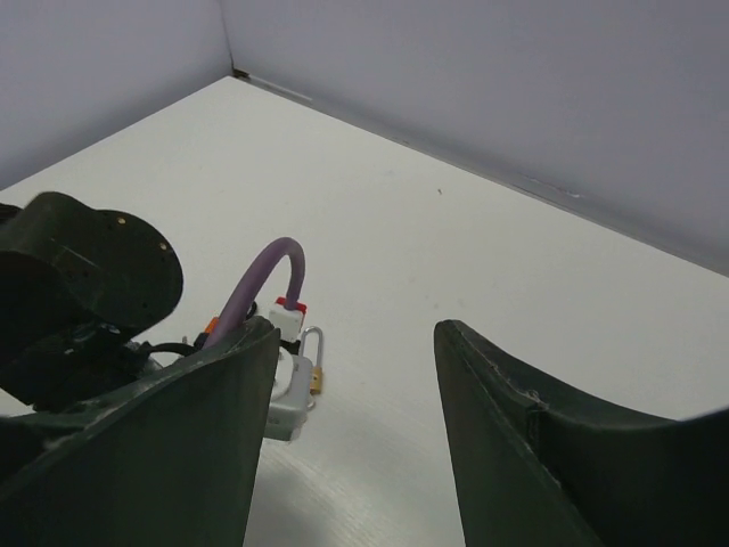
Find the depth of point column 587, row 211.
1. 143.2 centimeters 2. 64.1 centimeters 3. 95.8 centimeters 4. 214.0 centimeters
2. 64.1 centimeters
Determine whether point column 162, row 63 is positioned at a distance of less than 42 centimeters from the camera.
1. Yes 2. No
2. No
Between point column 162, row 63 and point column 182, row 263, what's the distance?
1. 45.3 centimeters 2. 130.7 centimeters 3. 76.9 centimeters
1. 45.3 centimeters
